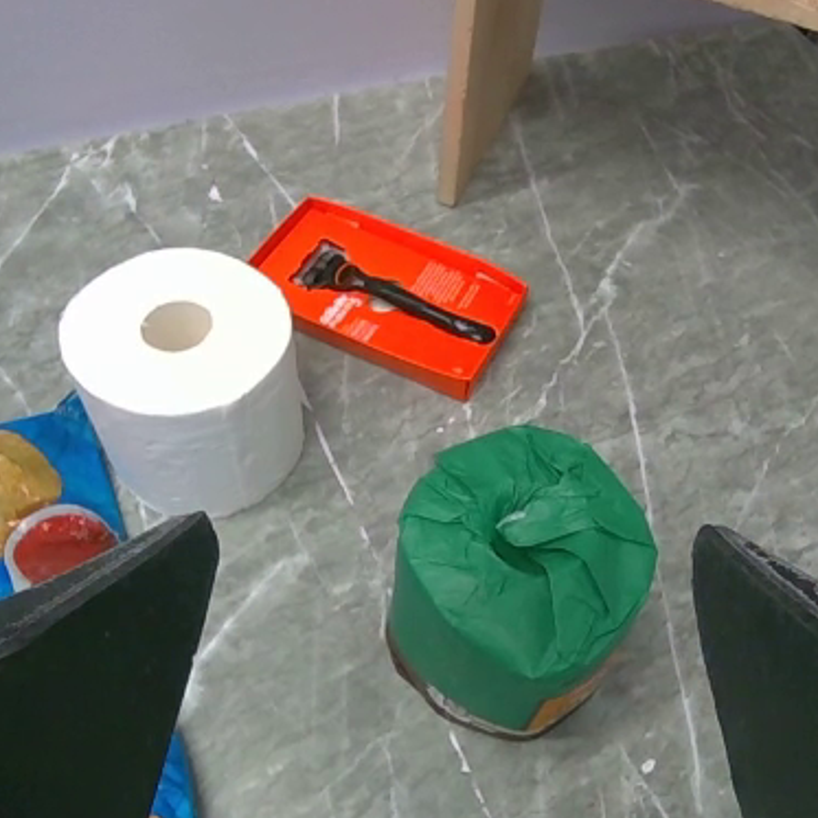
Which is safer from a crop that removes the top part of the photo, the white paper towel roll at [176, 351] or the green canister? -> The green canister
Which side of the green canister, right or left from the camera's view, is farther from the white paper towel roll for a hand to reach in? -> Right
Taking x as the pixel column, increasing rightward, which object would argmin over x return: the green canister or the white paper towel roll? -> The white paper towel roll
